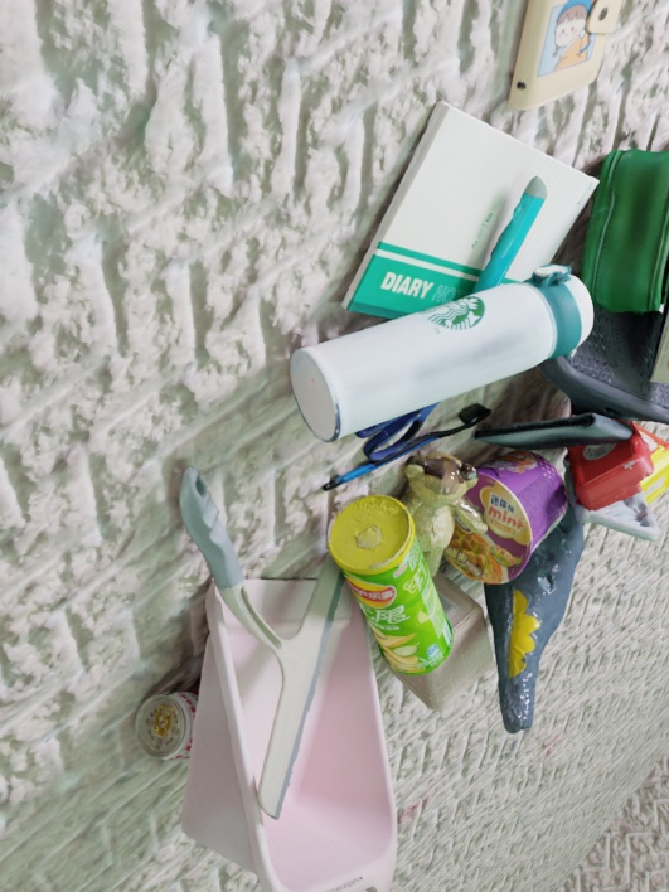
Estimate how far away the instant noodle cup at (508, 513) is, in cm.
108.5
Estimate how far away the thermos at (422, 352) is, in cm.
81.8
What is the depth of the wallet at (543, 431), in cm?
106.4
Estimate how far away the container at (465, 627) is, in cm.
116.7
